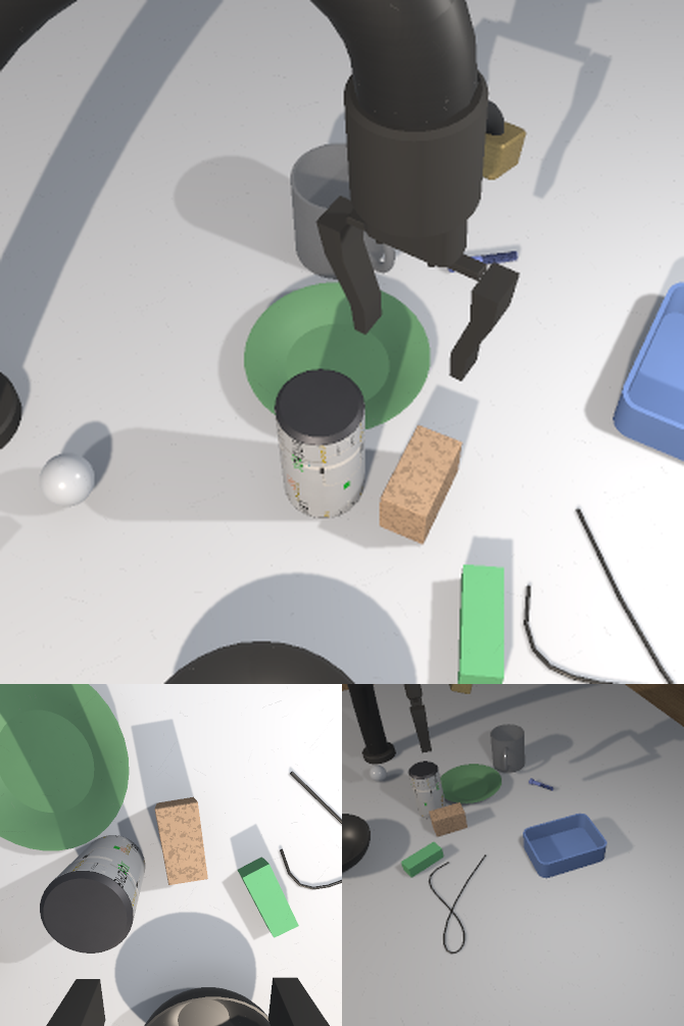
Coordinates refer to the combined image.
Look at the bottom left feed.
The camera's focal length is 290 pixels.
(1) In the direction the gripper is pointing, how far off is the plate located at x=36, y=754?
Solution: 8.4 inches.
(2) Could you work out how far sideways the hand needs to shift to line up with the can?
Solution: 2.4 inches to the left.
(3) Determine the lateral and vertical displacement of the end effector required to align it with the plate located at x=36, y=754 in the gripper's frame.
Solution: 5.5 inches to the left, then 3.7 inches up.
